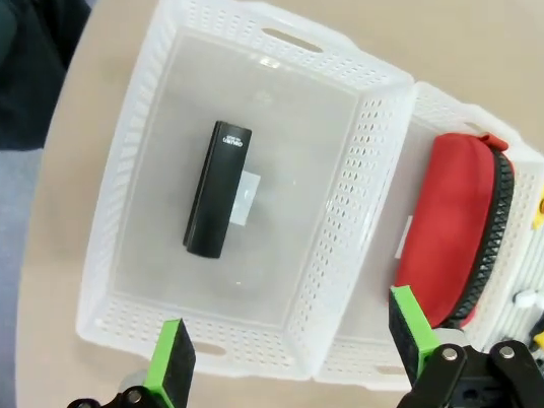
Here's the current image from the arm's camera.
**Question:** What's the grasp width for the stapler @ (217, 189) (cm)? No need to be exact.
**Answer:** 3 cm.

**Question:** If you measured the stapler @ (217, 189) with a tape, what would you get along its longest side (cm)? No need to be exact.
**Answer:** 11 cm.

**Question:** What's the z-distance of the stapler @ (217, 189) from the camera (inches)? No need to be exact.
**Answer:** 11 in.

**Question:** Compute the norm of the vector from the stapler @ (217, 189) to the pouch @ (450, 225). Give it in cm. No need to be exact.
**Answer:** 22 cm.

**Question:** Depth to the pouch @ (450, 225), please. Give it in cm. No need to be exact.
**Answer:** 33 cm.

